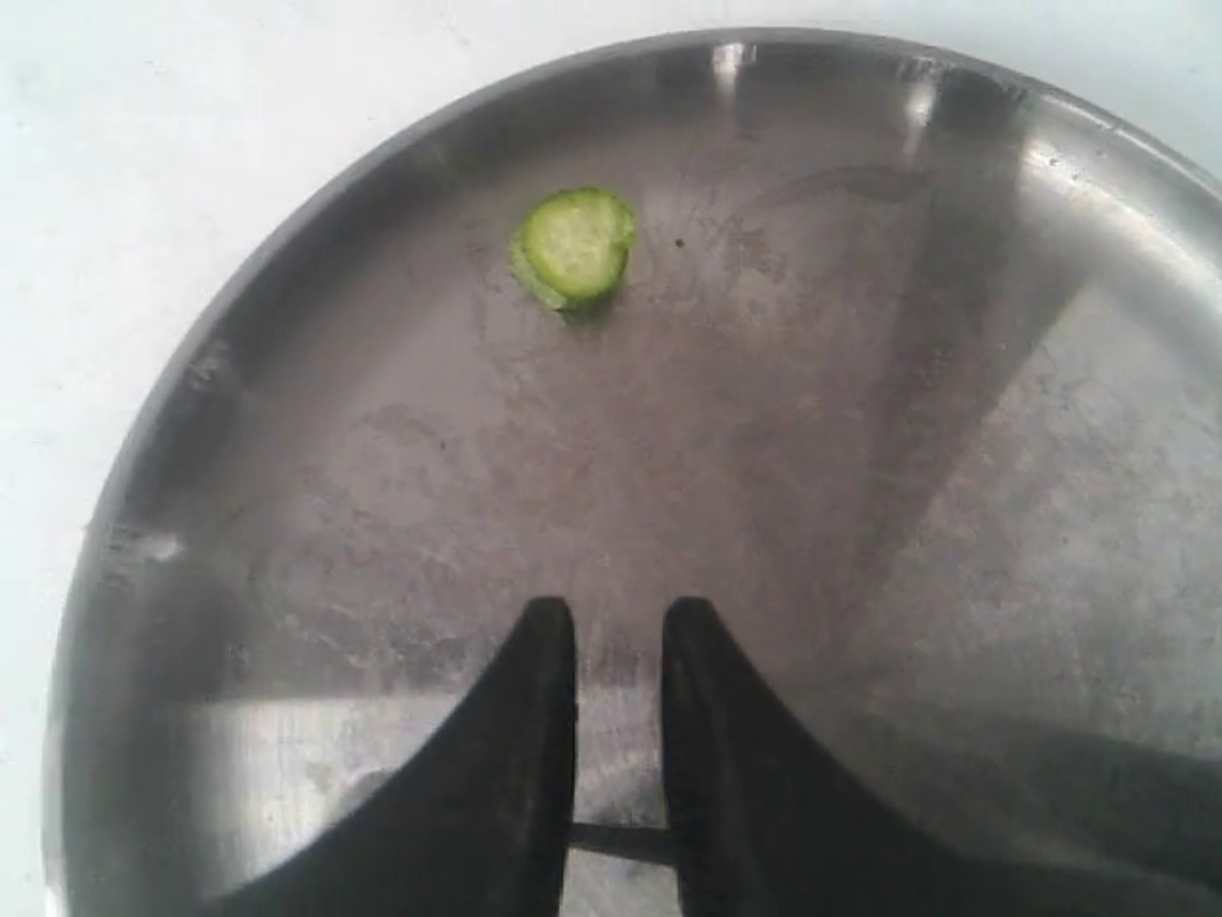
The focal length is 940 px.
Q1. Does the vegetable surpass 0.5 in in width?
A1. yes

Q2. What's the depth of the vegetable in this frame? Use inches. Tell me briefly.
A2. 7.3 in.

